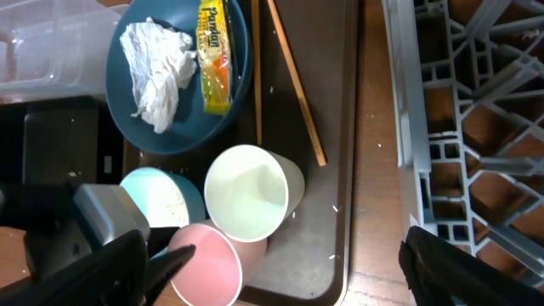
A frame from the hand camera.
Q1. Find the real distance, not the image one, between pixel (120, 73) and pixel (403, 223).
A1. I get 368 millimeters.

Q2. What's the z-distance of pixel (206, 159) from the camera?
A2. I'd estimate 335 millimeters.

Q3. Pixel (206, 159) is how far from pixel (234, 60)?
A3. About 121 millimeters, straight-line.

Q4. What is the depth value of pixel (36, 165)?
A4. 474 millimeters or so.

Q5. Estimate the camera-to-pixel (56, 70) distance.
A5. Depth: 302 millimeters.

